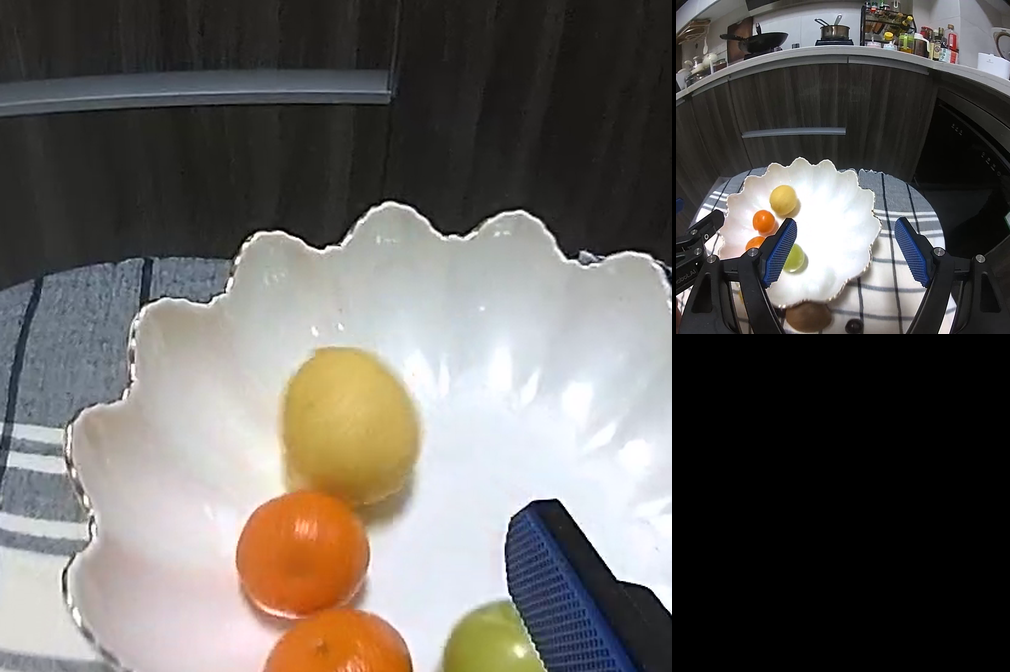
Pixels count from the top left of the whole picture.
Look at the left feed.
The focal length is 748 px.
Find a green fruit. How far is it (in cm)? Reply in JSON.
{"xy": [495, 667], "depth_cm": 19.8}
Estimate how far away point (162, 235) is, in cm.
84.1
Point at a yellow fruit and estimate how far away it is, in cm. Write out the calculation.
Location: (352, 425)
Edge pixels: (280, 403), (420, 451)
Size in pixels = sqrt((420 - 280)^2 + (451 - 403)^2) = 148 px
True size ≈ 5.6 cm
Distance from the camera = focal length * true size / size in pixels = 748 * 5.6 / 148 = 28.3 cm
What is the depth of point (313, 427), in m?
0.264
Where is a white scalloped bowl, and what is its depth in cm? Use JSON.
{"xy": [622, 455], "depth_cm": 29.6}
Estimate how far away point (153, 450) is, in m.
0.270
